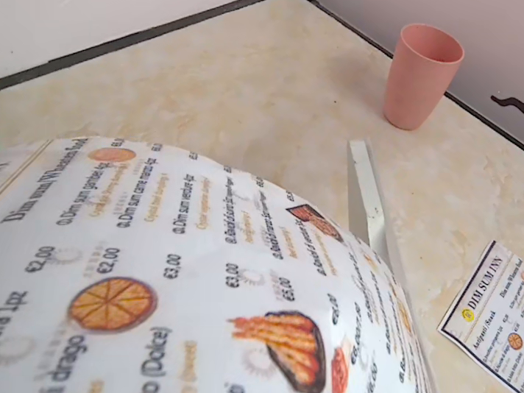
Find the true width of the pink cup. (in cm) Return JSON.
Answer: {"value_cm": 6.9}
